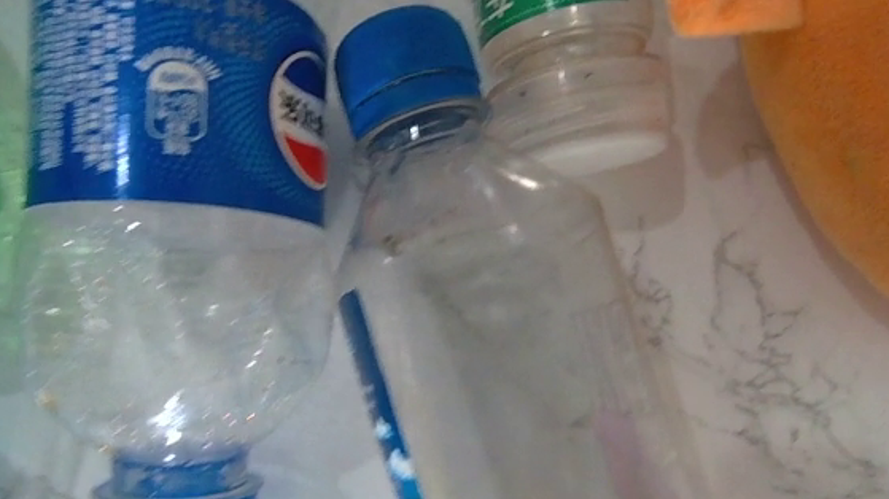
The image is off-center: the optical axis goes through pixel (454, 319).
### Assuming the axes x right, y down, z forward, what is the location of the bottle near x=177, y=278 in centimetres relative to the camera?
(-4.6, -0.7, 10.4)

